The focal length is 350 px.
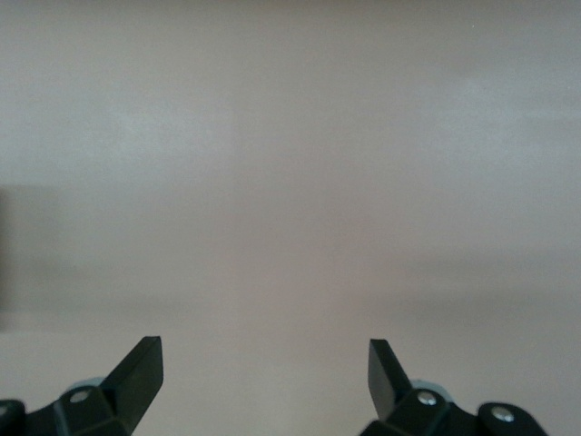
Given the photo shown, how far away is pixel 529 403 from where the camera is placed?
1.919 feet

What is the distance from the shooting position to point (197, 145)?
1.842 feet

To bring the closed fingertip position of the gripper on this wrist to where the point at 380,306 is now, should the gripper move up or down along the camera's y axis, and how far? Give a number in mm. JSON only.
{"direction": "down", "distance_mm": 84}

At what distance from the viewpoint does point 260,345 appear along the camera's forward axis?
1.948ft

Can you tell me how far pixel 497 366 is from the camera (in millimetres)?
580

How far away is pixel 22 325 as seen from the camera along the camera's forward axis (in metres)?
0.608

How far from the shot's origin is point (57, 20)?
1.800ft

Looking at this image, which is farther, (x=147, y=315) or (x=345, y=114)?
(x=147, y=315)

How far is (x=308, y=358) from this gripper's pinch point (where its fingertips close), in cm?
46.5

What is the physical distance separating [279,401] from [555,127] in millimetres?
629

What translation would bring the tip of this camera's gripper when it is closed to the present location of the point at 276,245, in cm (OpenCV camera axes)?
(-1.6, -1.7, 41.0)

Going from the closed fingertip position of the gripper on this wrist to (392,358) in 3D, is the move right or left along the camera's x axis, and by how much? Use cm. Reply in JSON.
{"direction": "right", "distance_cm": 4.7}

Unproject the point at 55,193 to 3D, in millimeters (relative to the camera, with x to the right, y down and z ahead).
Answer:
(-395, -42, 580)

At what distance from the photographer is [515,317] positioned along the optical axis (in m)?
0.570

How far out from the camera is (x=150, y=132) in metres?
0.562

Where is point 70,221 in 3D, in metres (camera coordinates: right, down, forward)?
(-0.373, 0.003, 0.584)

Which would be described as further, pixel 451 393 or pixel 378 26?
pixel 451 393

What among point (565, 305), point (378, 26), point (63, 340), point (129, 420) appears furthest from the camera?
point (63, 340)

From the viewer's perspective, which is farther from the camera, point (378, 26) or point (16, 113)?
point (16, 113)

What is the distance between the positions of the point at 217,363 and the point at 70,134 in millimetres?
452

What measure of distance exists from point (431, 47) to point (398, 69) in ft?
0.190

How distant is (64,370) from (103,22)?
589 mm

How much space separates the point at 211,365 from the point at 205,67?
0.492m

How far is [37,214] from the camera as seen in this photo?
0.585 metres

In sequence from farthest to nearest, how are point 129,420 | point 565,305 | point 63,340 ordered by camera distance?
1. point 63,340
2. point 565,305
3. point 129,420

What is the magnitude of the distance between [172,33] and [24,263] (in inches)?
18.12

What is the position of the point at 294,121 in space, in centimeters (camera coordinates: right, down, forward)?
(0.3, -15.4, 55.1)
